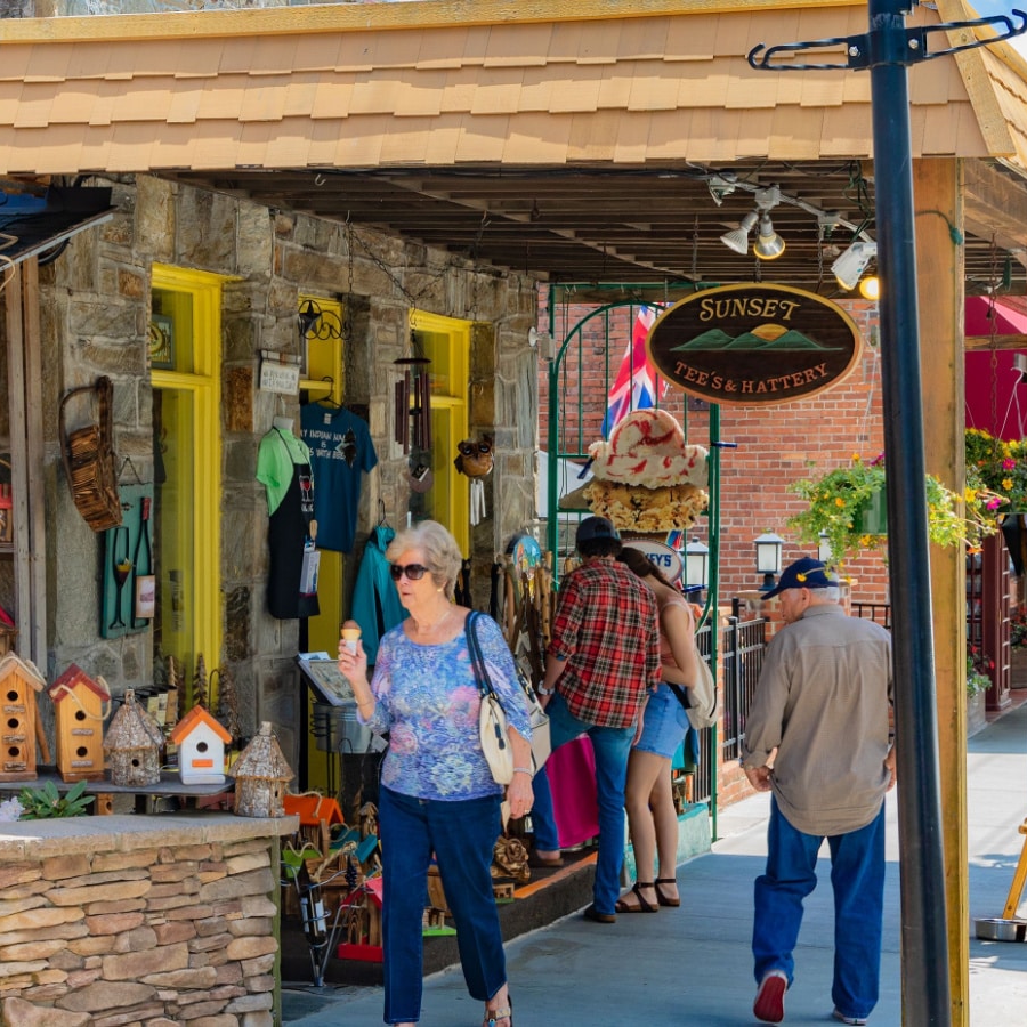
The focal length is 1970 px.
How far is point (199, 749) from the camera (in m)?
6.934
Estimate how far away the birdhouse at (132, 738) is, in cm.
696.1
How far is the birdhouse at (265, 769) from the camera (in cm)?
676.6
